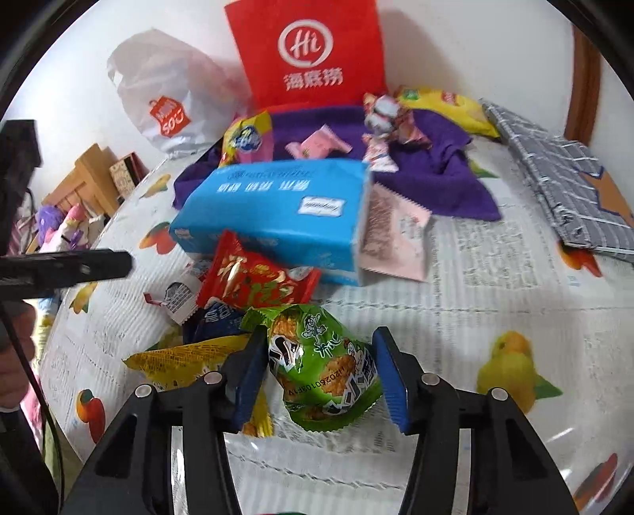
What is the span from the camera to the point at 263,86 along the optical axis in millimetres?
319

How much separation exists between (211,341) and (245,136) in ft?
0.780

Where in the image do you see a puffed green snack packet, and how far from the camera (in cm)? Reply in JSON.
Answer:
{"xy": [321, 365], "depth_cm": 9.8}

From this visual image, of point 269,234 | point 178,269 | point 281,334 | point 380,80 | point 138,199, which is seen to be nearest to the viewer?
point 281,334

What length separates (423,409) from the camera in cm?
6.5

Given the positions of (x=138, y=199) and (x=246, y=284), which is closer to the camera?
(x=246, y=284)

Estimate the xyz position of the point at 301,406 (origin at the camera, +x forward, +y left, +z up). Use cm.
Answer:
(9.7, 0.9, -6.1)

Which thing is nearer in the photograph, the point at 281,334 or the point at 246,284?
the point at 281,334

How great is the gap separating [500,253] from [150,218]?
436 millimetres

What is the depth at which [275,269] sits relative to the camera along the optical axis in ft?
0.505

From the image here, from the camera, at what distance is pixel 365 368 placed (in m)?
0.105

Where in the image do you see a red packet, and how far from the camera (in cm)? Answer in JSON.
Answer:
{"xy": [254, 285], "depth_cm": 15.1}

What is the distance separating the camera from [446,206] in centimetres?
19.7

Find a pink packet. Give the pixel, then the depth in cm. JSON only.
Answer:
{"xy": [396, 238], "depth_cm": 16.6}

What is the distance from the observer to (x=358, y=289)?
176 millimetres

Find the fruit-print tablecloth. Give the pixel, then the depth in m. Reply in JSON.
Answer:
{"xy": [495, 285], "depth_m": 0.155}

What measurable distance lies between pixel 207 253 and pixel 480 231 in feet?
0.789

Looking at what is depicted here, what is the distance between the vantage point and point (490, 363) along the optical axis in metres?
0.124

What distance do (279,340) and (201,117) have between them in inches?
17.12

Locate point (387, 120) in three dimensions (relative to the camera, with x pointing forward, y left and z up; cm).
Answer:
(22.6, -7.2, 16.4)

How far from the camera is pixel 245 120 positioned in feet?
0.827
